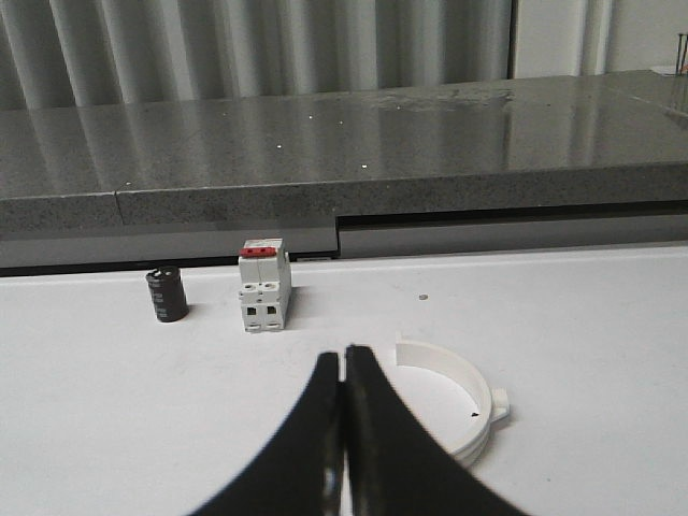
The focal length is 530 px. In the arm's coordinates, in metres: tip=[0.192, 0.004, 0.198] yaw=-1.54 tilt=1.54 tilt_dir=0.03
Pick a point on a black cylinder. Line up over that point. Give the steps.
Black cylinder: at (167, 295)
Spot straight below the gripper: below the image
Gap right in the image ≈ -0.175 m
Gap up in the image ≈ 0.346 m
Image right, in the arm's axes = (cos(yaw), sin(yaw)) = (cos(-1.54), sin(-1.54)) = (0.031, -1.000)
Image up, in the arm's axes = (-sin(yaw), cos(yaw)) = (1.000, 0.031)
Move = gap right × image right + gap up × image up = -0.175 × (0.031, -1.000) + 0.346 × (1.000, 0.031) = (0.341, 0.186) m
New position = tip + move = (0.192, 0.004) + (0.341, 0.186) = (0.533, 0.190) m
Length of the move = √(0.341² + 0.186²) = 0.388 m
Already lined up (within 0.02 m)? 0.388 ≥ 0.02, so no
